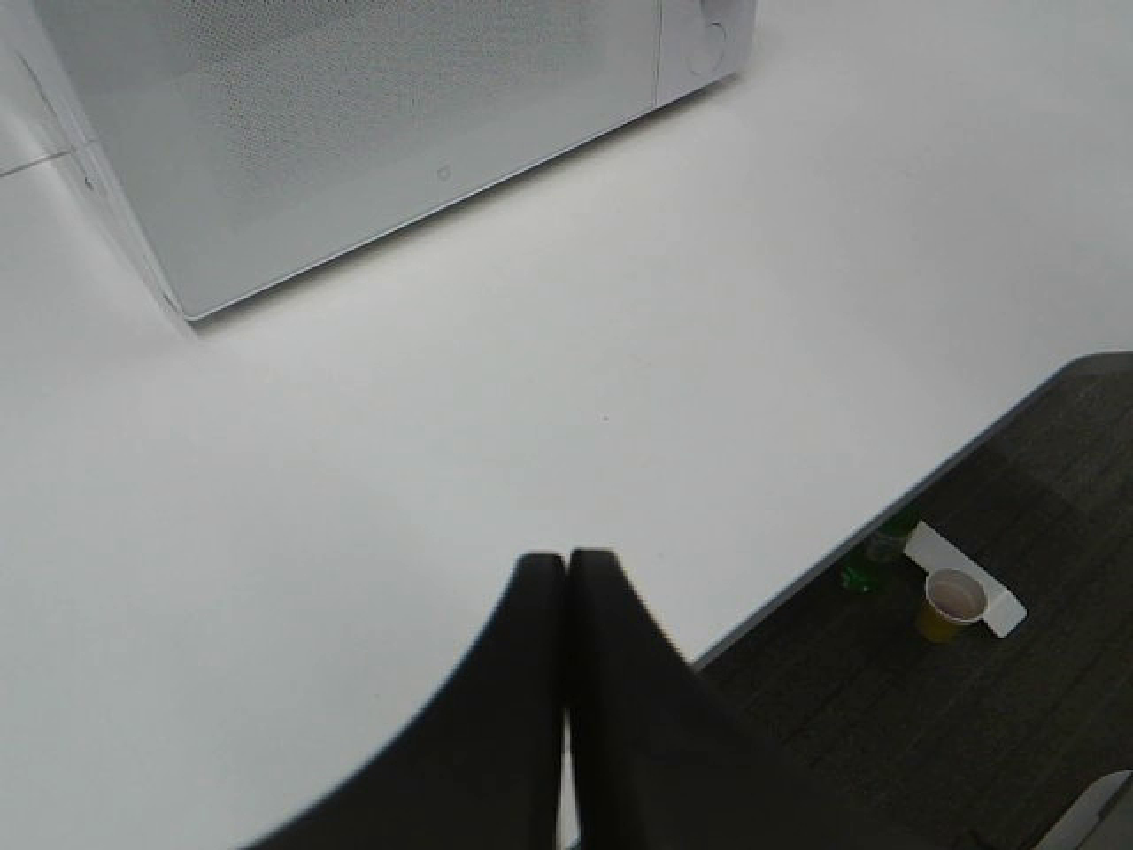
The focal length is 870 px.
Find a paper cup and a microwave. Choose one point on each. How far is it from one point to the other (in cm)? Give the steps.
Paper cup: pixel (953, 602), depth ~ 115.6 cm
Microwave: pixel (254, 140), depth ~ 45.9 cm
Gap across the image ~ 79.0 cm
Depth gap = 115.6 - 45.9 = 69.7 cm
Distance = sqrt(gap across the image**2 + depth gap**2) = sqrt(79.0**2 + 69.7**2) = 105.4 cm
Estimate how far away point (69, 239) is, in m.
0.578
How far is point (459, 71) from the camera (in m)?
0.514
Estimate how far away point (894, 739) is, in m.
1.081
